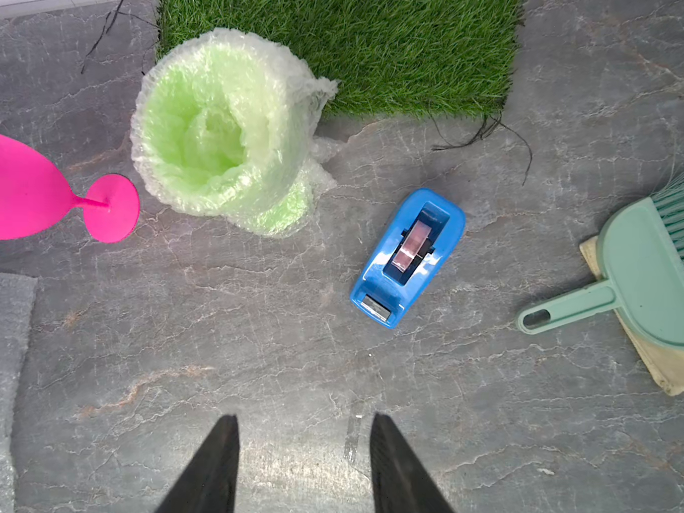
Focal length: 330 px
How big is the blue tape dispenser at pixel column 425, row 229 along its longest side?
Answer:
0.111 m.
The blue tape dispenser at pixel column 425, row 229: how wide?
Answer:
0.052 m.
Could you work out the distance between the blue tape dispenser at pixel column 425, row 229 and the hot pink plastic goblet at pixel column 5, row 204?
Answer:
0.320 m.
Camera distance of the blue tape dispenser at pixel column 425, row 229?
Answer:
0.274 m.
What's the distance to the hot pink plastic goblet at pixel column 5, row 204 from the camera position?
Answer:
0.244 m.
